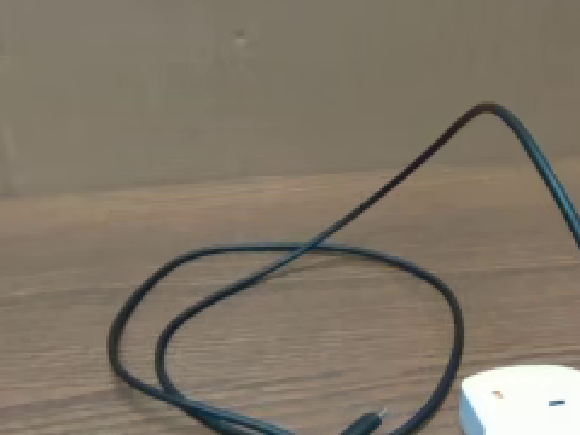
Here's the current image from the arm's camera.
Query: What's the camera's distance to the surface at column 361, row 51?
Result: 60.3 cm.
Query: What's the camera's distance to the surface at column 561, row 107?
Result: 63.3 cm.
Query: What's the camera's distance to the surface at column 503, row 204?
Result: 56.7 cm.
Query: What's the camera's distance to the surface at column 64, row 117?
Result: 60.5 cm.
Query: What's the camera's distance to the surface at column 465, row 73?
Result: 61.6 cm.
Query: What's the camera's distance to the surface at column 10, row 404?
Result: 39.2 cm.
